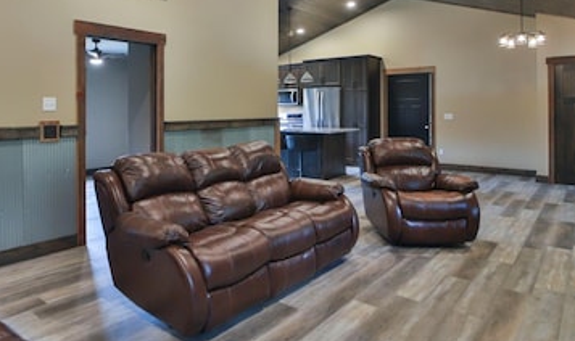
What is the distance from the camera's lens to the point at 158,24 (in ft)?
15.3

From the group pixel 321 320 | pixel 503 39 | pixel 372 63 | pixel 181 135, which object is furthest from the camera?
pixel 372 63

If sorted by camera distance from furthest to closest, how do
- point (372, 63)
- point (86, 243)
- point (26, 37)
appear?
point (372, 63) → point (86, 243) → point (26, 37)

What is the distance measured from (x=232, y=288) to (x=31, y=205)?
7.44ft

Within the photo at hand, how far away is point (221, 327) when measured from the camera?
272 cm

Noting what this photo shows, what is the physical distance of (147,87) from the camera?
4919 millimetres

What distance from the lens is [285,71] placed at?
1058 cm

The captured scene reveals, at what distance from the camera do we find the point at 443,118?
964 centimetres

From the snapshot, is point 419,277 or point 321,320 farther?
point 419,277

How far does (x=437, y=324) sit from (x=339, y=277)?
2.80 feet

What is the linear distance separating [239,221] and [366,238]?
176cm

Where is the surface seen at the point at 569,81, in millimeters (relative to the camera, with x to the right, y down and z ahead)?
(4573, -1527, 8223)

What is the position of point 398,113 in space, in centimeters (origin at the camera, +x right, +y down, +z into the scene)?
(230, -127, 1011)

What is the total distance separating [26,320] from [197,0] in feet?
12.9

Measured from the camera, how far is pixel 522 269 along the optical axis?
406 cm

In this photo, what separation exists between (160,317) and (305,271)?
43.5 inches

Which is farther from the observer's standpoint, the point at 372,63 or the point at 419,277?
the point at 372,63

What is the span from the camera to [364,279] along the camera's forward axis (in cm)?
364

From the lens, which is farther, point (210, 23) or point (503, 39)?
point (503, 39)

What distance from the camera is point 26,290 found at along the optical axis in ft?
10.1

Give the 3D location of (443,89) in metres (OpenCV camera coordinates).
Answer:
(3.03, -1.67, 9.50)

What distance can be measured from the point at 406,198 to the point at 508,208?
8.55ft

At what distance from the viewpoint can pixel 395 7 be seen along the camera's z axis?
9705 mm
